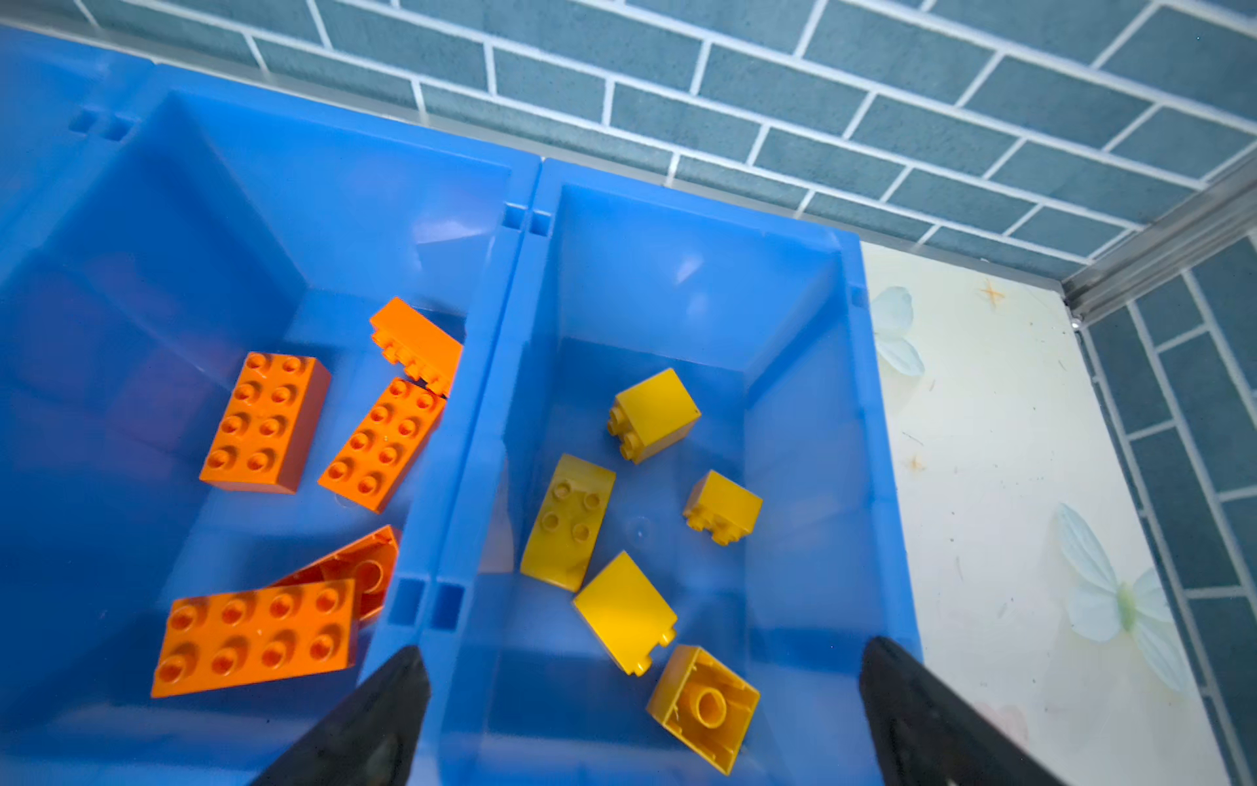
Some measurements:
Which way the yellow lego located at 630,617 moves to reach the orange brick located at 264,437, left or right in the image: left.
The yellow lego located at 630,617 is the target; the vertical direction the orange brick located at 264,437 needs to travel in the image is down.
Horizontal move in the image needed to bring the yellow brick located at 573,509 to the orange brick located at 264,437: left.
